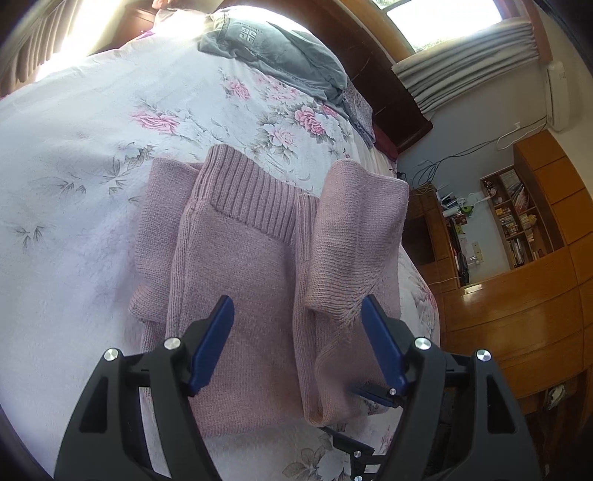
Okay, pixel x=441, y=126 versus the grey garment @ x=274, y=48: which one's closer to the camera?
The grey garment @ x=274, y=48
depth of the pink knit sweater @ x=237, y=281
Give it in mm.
About 190 millimeters
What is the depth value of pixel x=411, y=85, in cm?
About 119.8 centimeters
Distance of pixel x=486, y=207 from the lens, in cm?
About 206.8 centimeters
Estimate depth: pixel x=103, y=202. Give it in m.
About 0.163 meters
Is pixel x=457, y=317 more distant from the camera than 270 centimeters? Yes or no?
No
